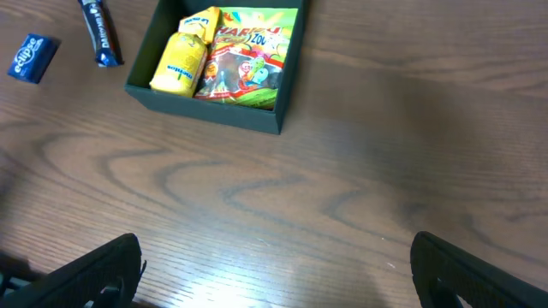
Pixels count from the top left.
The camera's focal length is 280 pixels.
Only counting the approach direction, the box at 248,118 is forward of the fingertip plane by 26.8 cm.
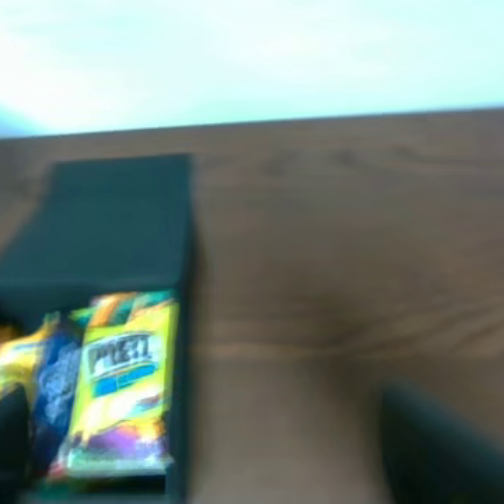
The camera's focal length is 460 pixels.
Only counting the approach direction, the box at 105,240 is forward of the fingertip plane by 37.2 cm.
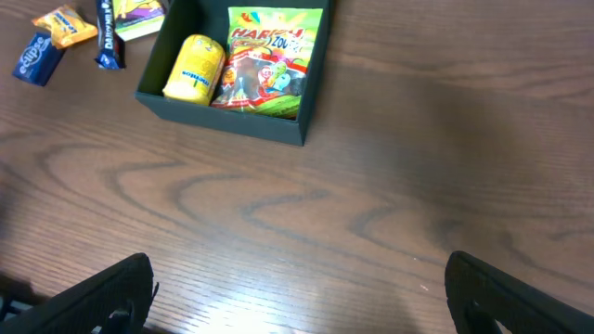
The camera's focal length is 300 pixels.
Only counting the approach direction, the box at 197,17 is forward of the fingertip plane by 41.2 cm.
